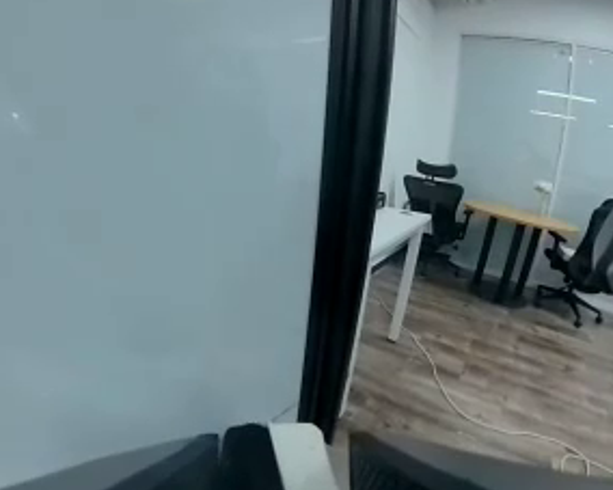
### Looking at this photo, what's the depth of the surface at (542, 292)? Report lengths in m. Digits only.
2.944

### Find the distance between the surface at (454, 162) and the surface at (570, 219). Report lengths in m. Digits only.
1.349

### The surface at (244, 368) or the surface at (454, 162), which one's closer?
surface at (244, 368)

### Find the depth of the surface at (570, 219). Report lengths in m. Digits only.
2.859

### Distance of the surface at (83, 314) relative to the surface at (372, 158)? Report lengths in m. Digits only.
0.140

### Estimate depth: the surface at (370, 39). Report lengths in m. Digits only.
0.136

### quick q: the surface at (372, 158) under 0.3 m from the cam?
Yes.

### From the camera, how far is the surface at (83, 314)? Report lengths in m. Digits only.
0.062

